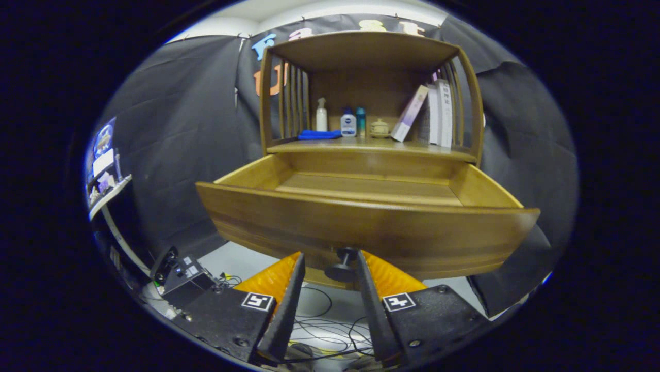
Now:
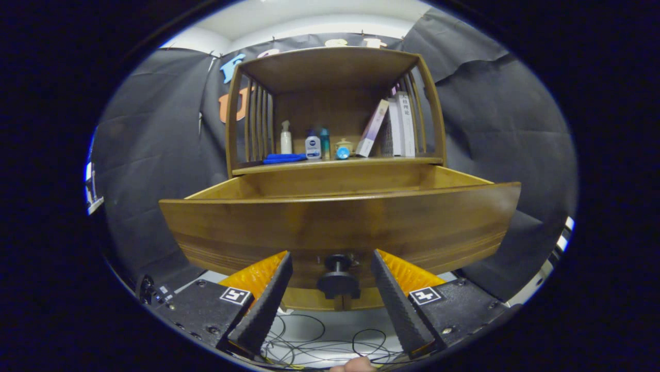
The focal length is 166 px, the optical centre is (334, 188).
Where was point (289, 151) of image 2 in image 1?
[324, 127]
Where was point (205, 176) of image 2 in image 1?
[241, 146]
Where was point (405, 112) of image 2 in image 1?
[445, 101]
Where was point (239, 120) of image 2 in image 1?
[274, 94]
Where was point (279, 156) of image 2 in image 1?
[314, 133]
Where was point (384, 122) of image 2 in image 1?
[422, 108]
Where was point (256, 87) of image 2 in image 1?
[289, 66]
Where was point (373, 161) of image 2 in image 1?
[406, 152]
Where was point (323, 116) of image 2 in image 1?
[360, 95]
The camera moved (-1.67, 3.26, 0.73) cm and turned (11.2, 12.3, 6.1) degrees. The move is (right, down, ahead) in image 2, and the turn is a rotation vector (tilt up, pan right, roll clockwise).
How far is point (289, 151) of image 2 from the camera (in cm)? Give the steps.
In image 1: (324, 127)
Lens distortion: too large to triangulate
Depth by eye ~ 64.2 cm
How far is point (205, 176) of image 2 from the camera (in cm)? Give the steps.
In image 1: (241, 146)
Lens distortion: too large to triangulate
Depth by eye ~ 91.3 cm
